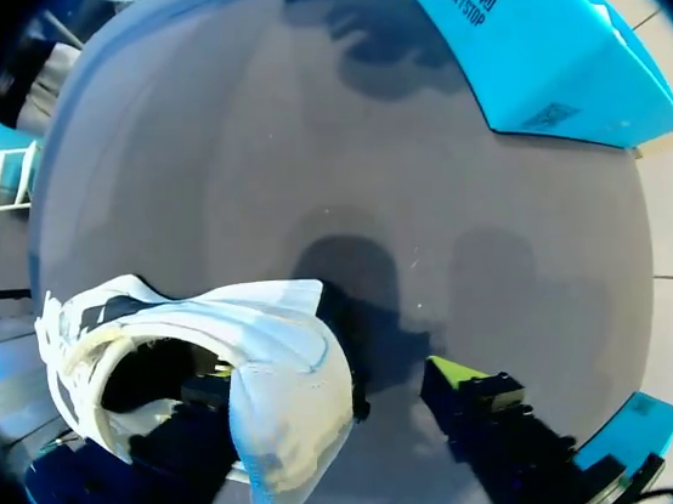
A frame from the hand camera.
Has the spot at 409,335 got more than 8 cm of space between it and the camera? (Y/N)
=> Y
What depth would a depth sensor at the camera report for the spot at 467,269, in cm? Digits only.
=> 15.9
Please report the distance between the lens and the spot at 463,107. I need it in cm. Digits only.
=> 16.5
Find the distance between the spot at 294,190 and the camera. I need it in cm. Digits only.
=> 16.4
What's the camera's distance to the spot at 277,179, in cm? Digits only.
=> 16.5
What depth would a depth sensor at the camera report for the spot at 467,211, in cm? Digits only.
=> 16.1
